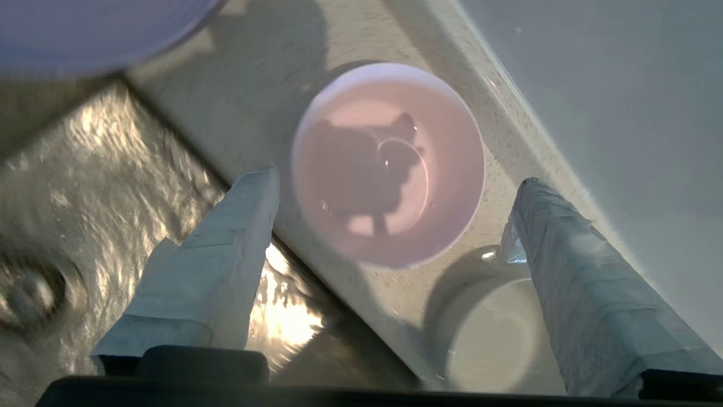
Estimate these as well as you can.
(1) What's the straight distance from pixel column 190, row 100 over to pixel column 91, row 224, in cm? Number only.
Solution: 9.9
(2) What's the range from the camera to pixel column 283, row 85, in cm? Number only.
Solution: 24.3
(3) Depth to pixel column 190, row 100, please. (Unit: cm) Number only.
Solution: 23.3
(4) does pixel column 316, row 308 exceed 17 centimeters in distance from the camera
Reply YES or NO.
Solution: YES.
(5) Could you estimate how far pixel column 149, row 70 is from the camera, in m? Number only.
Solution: 0.229
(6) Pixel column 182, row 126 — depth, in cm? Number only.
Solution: 23.3
